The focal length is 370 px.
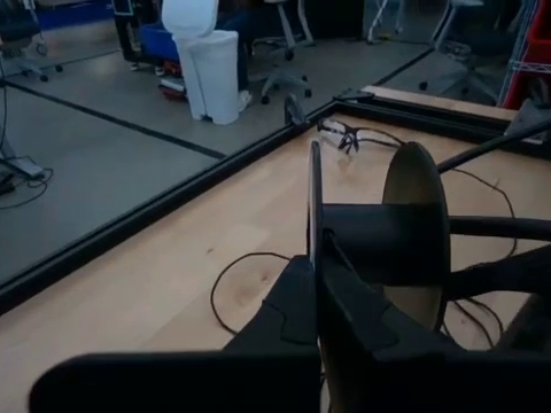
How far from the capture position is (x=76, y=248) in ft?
1.23

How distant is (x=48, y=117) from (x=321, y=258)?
342.8 centimetres

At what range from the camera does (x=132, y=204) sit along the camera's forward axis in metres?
1.85

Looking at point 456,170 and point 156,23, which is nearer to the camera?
point 456,170

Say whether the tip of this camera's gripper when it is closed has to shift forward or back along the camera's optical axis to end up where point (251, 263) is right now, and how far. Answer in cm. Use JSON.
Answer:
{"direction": "forward", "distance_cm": 25.9}

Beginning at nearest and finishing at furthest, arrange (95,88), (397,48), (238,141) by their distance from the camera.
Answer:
1. (238,141)
2. (95,88)
3. (397,48)

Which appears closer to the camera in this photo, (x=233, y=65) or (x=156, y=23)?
(x=233, y=65)

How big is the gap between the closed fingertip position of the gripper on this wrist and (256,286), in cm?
24.2

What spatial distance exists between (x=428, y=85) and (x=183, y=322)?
3211 millimetres

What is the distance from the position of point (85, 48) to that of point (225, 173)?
5.13m

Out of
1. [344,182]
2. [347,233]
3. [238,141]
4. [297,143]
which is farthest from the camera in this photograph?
[238,141]

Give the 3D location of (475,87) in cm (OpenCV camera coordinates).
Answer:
(151.0, -89.5, 276.4)

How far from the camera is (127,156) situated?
7.613 ft

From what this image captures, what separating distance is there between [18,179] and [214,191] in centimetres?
214.4

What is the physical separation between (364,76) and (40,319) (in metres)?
3.37

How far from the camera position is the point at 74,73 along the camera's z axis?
3.96 m

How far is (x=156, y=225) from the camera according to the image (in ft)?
1.41

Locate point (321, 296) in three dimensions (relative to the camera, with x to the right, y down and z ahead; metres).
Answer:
(0.011, 0.021, 0.086)

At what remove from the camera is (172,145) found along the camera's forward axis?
2427 millimetres

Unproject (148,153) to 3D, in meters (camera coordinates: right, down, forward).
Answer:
(-0.793, -0.333, 2.341)

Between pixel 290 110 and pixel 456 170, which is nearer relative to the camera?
pixel 456 170

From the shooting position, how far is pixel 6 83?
144.13 inches

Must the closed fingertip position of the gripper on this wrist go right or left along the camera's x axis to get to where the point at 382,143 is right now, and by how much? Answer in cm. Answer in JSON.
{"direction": "right", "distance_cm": 15.3}

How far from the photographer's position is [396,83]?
3.11 meters

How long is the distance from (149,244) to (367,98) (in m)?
0.49

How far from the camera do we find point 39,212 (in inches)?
72.09

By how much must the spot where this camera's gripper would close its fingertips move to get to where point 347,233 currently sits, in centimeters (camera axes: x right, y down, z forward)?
(1.3, -1.1, 1.9)
